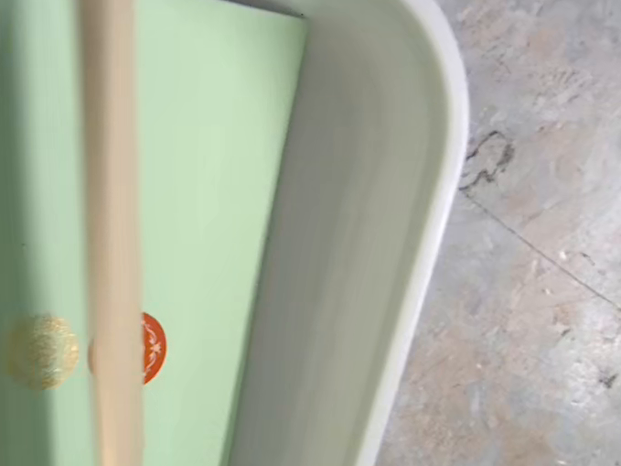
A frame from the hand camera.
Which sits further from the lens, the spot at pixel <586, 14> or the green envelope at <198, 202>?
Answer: spot at pixel <586, 14>
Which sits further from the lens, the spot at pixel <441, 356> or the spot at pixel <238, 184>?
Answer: spot at pixel <441, 356>
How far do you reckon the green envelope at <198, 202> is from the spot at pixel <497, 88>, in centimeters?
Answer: 11
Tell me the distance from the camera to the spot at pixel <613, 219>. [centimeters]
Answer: 26
